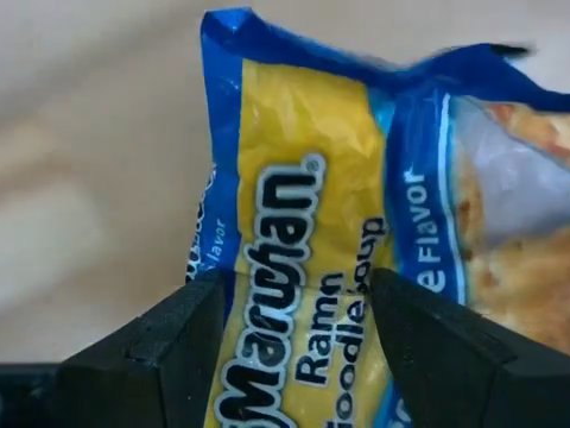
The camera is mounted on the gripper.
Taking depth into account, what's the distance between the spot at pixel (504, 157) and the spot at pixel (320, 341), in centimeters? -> 6.9 cm
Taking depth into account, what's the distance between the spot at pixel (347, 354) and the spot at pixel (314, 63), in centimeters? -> 7.4 cm
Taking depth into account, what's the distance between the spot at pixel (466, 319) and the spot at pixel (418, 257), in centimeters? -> 2.7 cm
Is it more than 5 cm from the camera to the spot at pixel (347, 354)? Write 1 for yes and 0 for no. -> 1
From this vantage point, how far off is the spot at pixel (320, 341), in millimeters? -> 98 mm
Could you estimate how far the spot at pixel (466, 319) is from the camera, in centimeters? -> 7.5 cm
